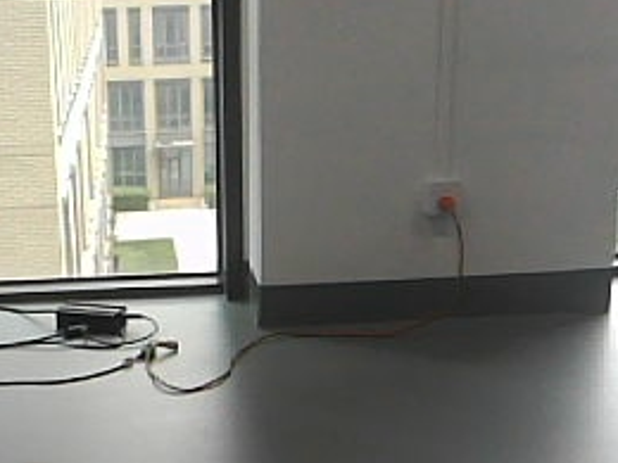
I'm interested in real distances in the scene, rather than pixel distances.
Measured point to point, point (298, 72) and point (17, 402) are 3 feet apart.
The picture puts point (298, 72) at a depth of 9 feet.
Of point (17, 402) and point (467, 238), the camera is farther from point (467, 238).
